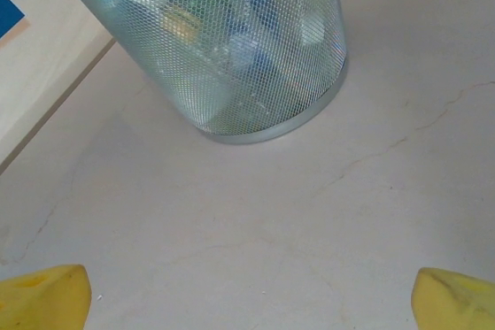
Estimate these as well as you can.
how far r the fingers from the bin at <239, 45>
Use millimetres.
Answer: 232 millimetres
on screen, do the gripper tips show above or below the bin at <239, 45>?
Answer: below
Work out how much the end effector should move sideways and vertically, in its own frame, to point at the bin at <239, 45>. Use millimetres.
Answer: left: 9 millimetres; up: 28 millimetres
